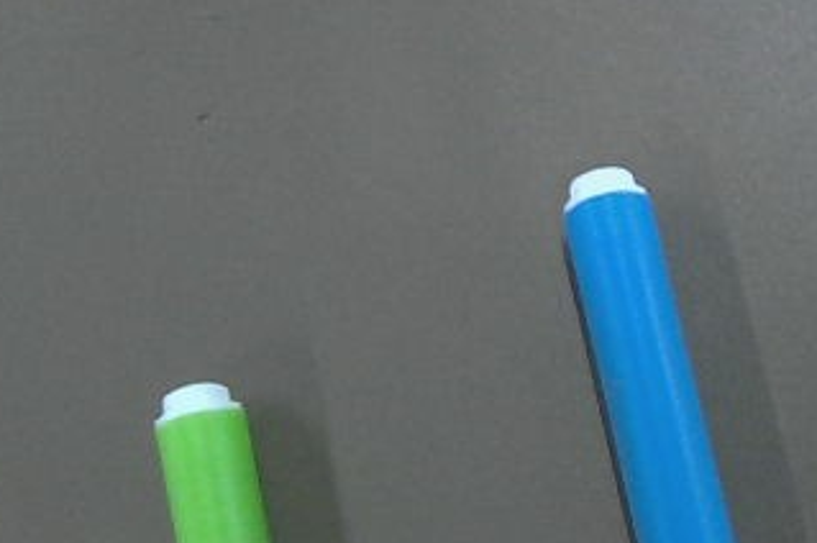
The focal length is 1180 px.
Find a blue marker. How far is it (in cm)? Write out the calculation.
Position in the image: (664, 457)
Endpoints: (631, 515), (721, 493)
Span in the image = √((721 − 631)² + (515 − 493)²) = 93 px
Physical span ≈ 1.5 cm
Depth = focal length × physical span ÷ span in the image = 1180 × 1.5 ÷ 93 = 19.0 cm
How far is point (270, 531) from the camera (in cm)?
21.5
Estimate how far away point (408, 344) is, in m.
0.220
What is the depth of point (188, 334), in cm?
22.8
